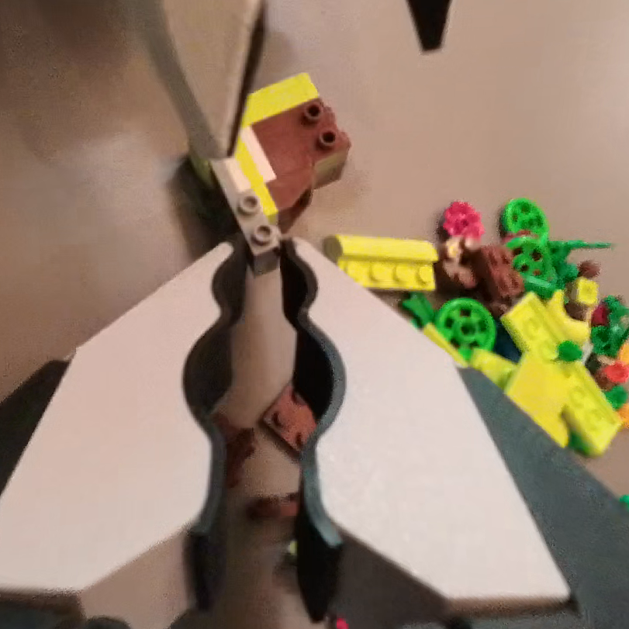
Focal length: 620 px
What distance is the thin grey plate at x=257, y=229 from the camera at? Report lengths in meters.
0.144
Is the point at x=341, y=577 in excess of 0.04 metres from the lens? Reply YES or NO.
YES
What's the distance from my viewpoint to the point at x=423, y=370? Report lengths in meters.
0.095
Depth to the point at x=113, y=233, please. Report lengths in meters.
0.151
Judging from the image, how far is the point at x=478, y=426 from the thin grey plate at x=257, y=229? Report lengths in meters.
0.076
